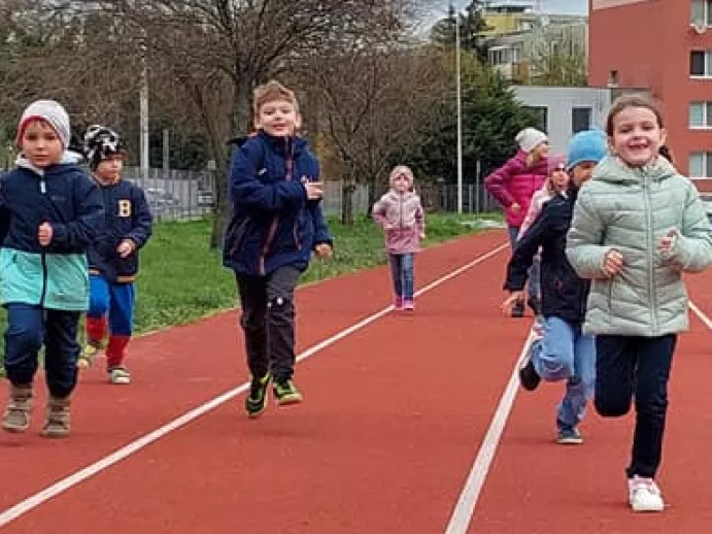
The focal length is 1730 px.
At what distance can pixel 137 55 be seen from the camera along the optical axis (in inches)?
1493

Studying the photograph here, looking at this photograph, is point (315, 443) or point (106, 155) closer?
point (315, 443)

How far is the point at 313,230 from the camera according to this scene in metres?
11.1

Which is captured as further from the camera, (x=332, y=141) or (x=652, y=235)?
(x=332, y=141)

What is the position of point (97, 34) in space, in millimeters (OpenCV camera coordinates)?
(-5598, -5039, 38357)

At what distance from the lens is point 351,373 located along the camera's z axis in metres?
14.2

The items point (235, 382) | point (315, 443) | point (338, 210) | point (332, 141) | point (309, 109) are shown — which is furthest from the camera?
point (338, 210)

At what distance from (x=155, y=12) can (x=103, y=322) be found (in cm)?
2419

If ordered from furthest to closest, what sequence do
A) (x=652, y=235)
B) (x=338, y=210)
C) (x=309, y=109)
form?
1. (x=338, y=210)
2. (x=309, y=109)
3. (x=652, y=235)

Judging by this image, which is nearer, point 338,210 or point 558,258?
point 558,258

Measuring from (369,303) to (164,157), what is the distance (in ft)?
169

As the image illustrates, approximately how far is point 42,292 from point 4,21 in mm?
34012

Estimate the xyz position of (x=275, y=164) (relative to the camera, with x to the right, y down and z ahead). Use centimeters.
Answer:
(-50, -64, 1091)

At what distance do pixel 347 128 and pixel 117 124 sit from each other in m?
12.6

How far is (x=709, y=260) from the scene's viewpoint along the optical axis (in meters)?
7.94

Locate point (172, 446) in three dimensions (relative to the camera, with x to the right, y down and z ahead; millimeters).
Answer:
(-1049, 1032, 9990)

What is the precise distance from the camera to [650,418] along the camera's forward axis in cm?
797

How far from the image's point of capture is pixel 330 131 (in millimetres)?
60813

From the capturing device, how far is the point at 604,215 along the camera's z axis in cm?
822

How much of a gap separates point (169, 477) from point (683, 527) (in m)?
2.74

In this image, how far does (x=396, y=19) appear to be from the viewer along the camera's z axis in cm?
3774

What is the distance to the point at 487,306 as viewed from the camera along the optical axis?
23.0 m

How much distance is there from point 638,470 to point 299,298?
52.1 ft
